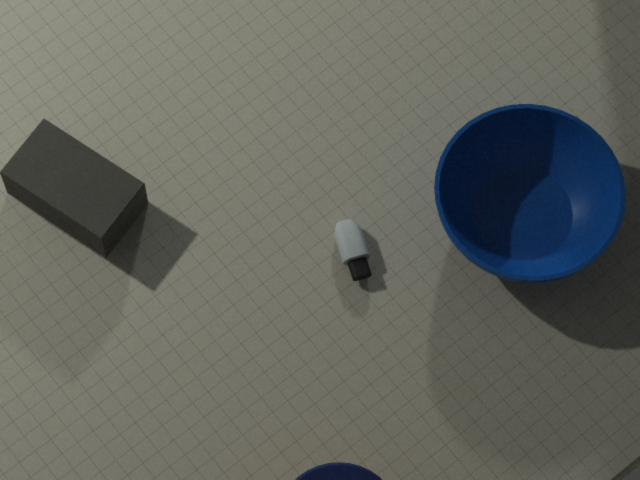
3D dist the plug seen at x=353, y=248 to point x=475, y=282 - 8.0 centimetres
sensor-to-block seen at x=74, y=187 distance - 114.0 centimetres
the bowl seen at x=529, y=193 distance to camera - 117.7 centimetres
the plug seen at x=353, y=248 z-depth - 115.1 centimetres
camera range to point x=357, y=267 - 114.9 centimetres
